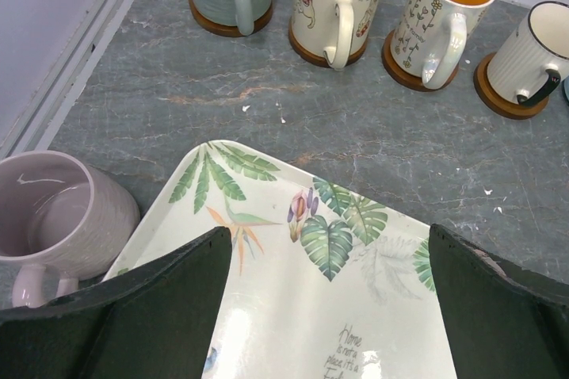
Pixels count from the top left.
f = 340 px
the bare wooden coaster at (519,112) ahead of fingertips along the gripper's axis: 29.3 centimeters
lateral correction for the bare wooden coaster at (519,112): right
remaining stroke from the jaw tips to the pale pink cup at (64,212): 11.8 centimeters
